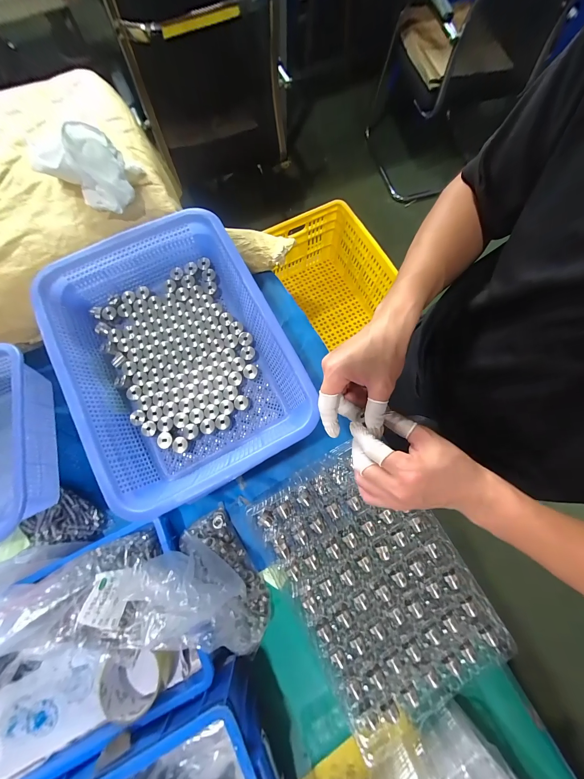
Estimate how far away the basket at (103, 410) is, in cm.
40.1
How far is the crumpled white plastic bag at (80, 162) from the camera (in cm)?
42.6
